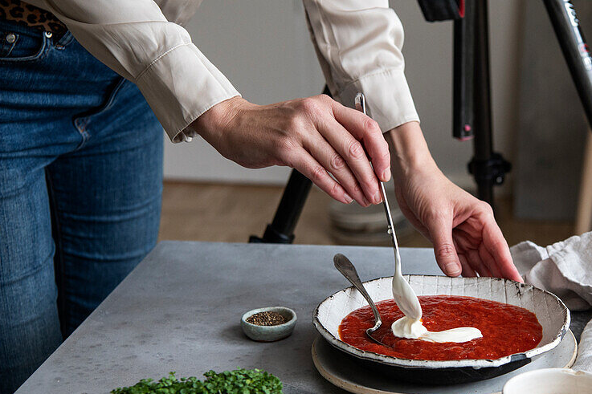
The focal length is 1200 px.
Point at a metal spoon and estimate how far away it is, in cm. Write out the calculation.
Position in the image: (398, 279)
Edges: (359, 92), (412, 318)
Span in the image = sqrt((412 - 359)**2 + (318 - 92)**2) = 232 px
Real span ~ 21.3 cm
Depth = focal length * real span / span in the image = 1200 * 21.3 / 232 = 110.2 cm
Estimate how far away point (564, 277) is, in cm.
121.2
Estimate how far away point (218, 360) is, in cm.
109.6
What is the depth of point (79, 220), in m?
1.377
